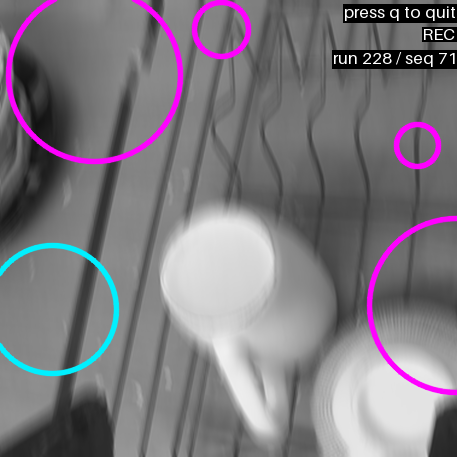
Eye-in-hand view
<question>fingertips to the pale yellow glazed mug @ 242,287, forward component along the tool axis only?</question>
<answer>10.4 centimetres</answer>
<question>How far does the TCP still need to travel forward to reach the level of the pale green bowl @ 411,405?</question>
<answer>8.8 centimetres</answer>
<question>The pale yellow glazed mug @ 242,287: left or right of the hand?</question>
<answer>left</answer>
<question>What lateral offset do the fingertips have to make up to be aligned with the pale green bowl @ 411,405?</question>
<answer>6.3 centimetres to the right</answer>
